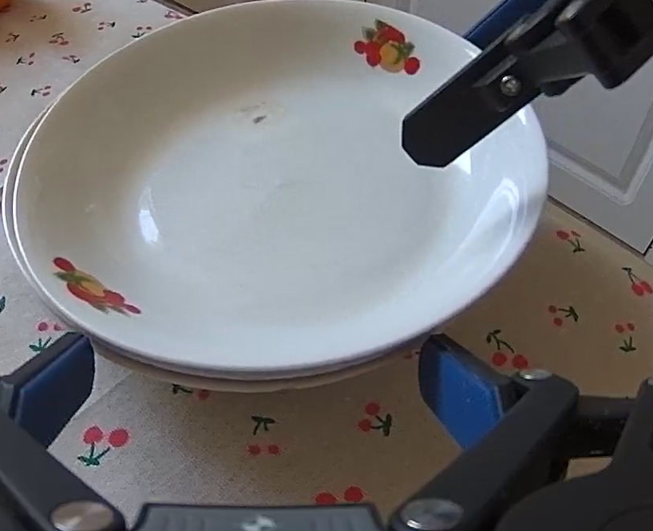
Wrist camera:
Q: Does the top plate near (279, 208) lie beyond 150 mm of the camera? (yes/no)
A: yes
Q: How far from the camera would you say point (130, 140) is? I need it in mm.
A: The camera is 203 mm from point (130, 140).
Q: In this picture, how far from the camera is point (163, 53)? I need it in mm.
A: It's roughly 218 mm from the lens.
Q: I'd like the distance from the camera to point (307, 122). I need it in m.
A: The depth is 0.219 m.
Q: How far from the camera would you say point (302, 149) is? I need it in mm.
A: About 210 mm from the camera.
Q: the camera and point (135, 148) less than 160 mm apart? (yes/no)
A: no
